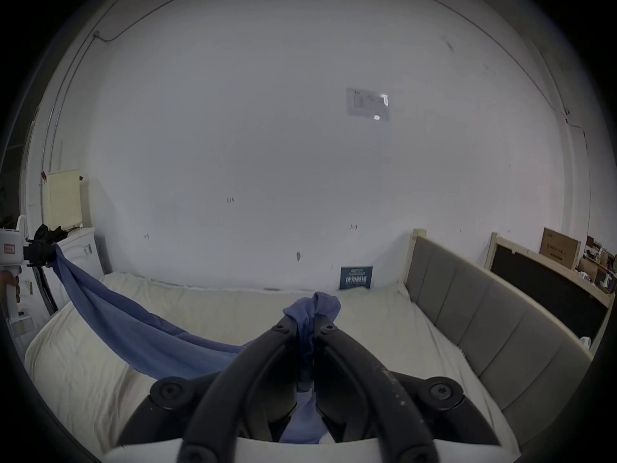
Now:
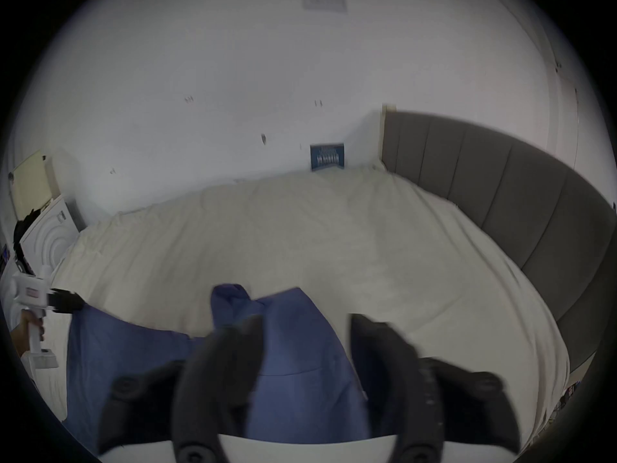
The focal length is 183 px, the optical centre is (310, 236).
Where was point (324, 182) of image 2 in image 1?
[350, 315]
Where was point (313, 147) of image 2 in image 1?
[343, 268]
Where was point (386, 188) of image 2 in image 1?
[406, 329]
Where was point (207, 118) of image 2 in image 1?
[246, 224]
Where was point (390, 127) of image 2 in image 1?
[418, 253]
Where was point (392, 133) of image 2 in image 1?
[419, 263]
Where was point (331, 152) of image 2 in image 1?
[360, 273]
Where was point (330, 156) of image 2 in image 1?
[358, 277]
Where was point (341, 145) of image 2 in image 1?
[370, 267]
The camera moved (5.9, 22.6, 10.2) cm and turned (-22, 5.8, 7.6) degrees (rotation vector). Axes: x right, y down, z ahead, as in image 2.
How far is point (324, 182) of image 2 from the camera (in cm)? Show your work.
Match in image 1: (350, 315)
Lens distortion: too large to triangulate
Depth by eye ≈ 68.5 cm
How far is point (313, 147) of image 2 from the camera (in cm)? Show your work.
Match in image 1: (343, 268)
Lens distortion: too large to triangulate
Depth by eye ≈ 84.8 cm
